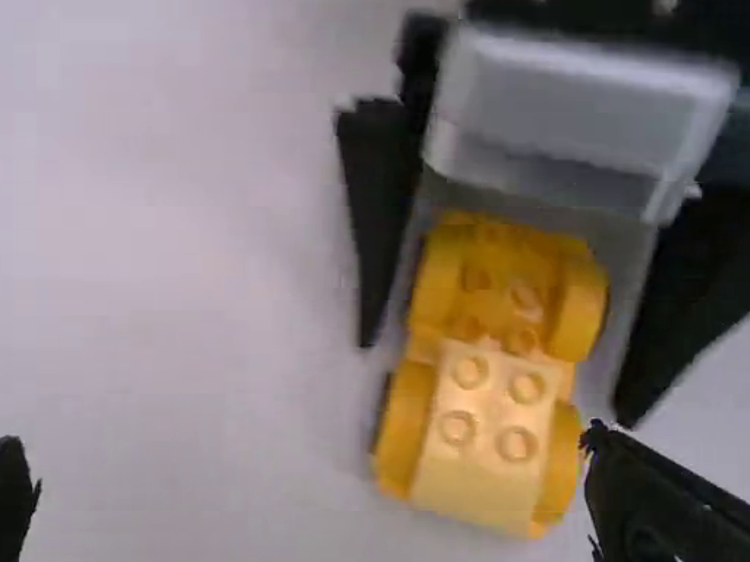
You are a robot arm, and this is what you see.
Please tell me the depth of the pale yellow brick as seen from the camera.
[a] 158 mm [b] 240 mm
a
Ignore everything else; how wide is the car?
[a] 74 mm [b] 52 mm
b
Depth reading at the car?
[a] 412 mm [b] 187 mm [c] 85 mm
b
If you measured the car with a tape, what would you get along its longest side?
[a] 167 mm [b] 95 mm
b
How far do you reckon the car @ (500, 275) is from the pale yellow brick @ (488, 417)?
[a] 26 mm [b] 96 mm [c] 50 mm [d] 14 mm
c
